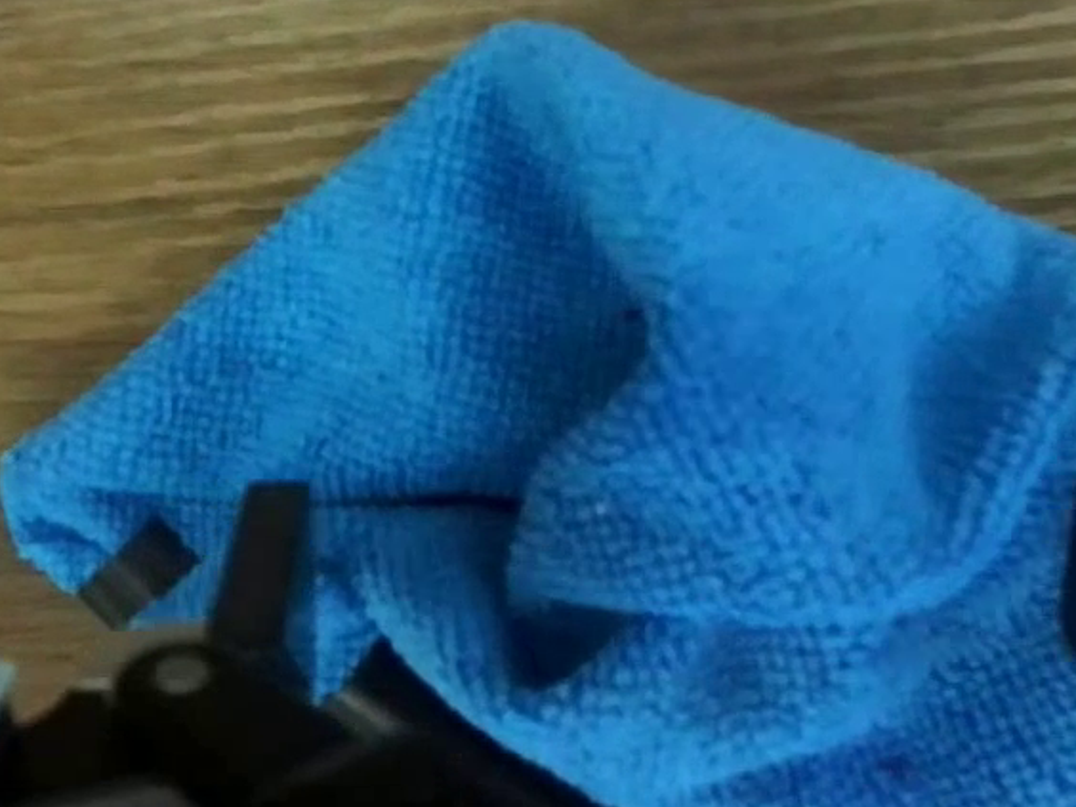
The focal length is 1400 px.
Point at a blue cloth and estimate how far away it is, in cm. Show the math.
Location: (685, 388)
Opposite edges: (595, 796), (856, 148)
Size in the image = √((856 − 595)² + (796 − 148)²) = 699 px
Physical size ≈ 7.6 cm
Depth = focal length × physical size ÷ size in the image = 1400 × 7.6 ÷ 699 = 15.2 cm
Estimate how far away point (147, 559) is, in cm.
17.4
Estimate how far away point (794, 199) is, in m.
0.147
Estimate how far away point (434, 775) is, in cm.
9.3
